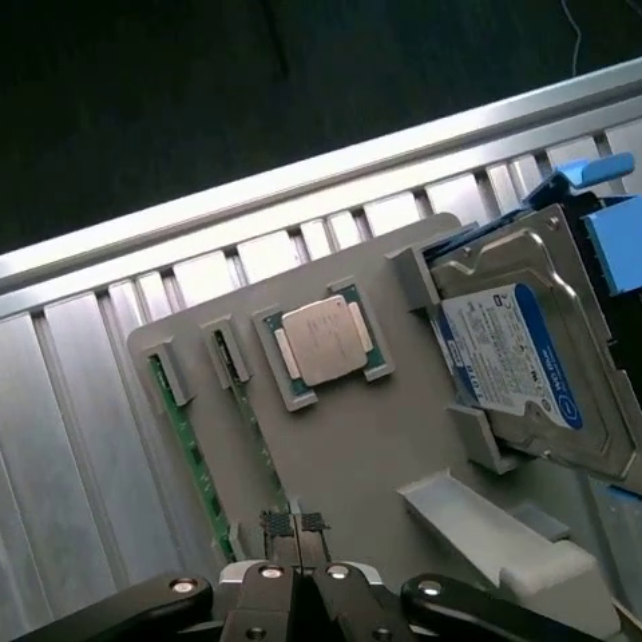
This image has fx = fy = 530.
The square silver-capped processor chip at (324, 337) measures 3.9 cm across.
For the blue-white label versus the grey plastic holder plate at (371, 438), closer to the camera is the blue-white label.
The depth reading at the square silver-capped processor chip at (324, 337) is 29.1 cm.
